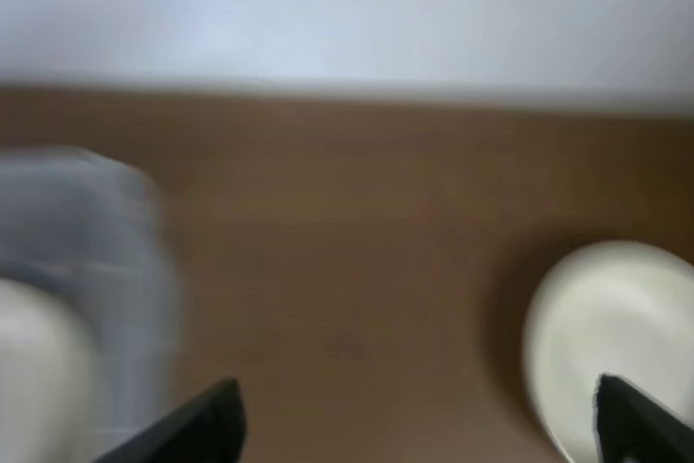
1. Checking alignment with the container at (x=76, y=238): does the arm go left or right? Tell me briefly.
Left, that's it.
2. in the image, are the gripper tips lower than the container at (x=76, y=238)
Yes.
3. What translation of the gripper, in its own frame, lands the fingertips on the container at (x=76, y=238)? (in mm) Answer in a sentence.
The hand-frame displacement from the fingertips to the container at (x=76, y=238) is 297 millimeters left, 98 millimeters down and 291 millimeters forward.
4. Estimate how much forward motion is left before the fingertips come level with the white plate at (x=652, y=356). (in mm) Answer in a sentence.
That'd be 271 millimeters.
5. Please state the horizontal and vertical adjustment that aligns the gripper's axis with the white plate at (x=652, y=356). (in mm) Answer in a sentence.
In the gripper's frame, pointing the fingers straight at the white plate at (x=652, y=356) calls for a shift of 227 millimeters right and 209 millimeters down.
